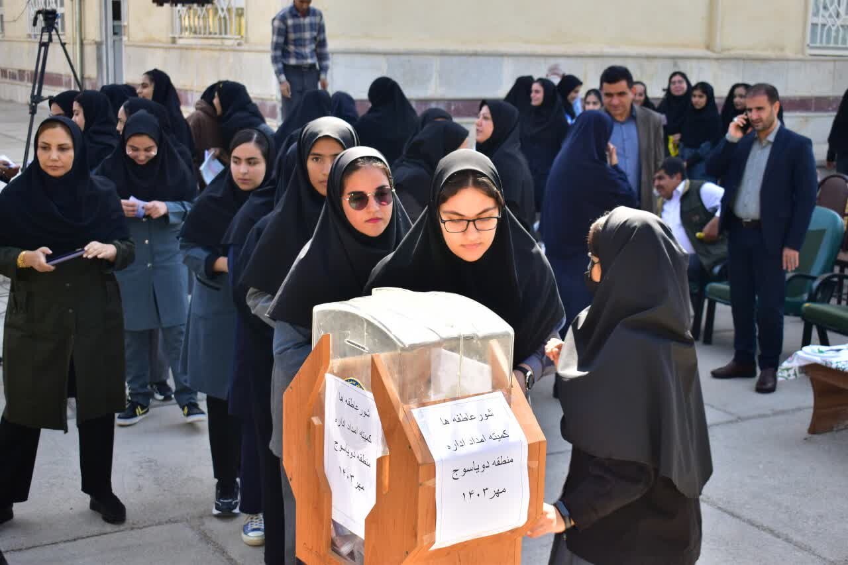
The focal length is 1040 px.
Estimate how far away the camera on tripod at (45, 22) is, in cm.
928.1
